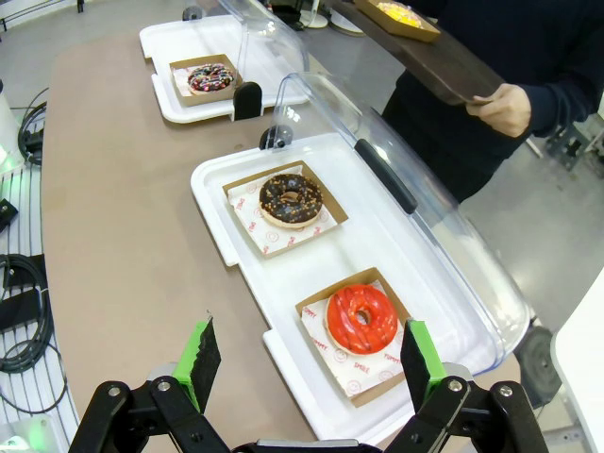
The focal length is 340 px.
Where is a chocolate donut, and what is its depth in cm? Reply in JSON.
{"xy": [290, 197], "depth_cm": 49.4}
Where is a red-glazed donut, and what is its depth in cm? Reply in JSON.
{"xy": [353, 302], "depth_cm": 41.1}
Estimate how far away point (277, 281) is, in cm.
45.0
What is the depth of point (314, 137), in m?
0.590
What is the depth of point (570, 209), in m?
2.285
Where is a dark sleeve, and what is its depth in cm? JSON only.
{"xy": [564, 101], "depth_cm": 40.9}
